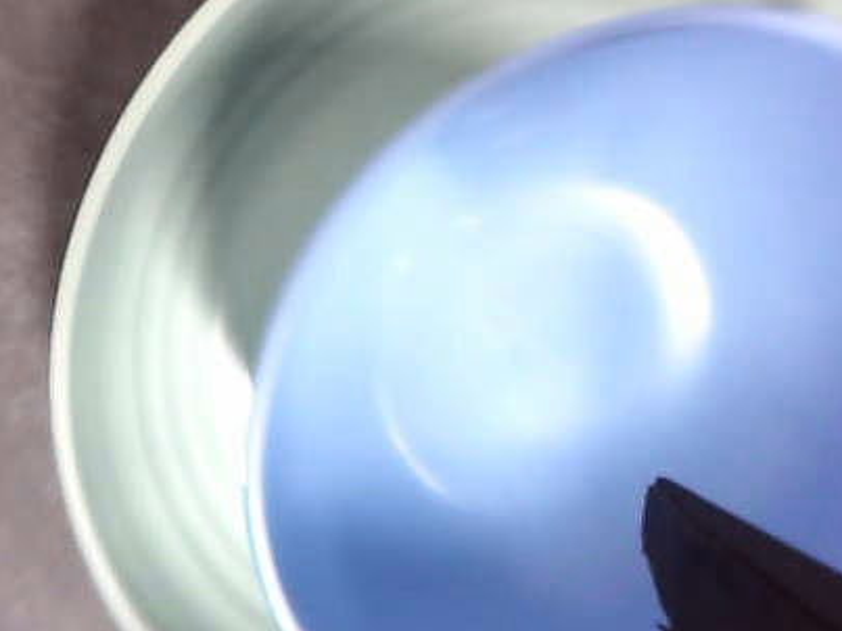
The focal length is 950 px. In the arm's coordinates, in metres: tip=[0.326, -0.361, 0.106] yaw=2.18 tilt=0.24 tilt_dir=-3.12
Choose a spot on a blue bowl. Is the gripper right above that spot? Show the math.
Blue bowl: at (646, 255)
Going straight down, the gripper lands at: (276, 429)
Gap right in the image ≈ 0.081 m
Gap up in the image ≈ 0.023 m
Image right, in the arm's axes = (cos(yaw), sin(yaw)) = (cos(2.18), sin(2.18)) = (-0.572, 0.820)
Image up, in the arm's axes = (-sin(yaw), cos(yaw)) = (-0.820, -0.572)
Move = gap right × image right + gap up × image up = 0.081 × (-0.572, 0.820) + 0.023 × (-0.820, -0.572) = (-0.065, 0.053) m
Target = tip + move = (0.326, -0.361) + (-0.065, 0.053) = (0.261, -0.308) m
Length of the move = √((-0.065)² + 0.053²) = 0.084 m
Lined up (within 0.02 m)? 0.084 ≥ 0.02, so no
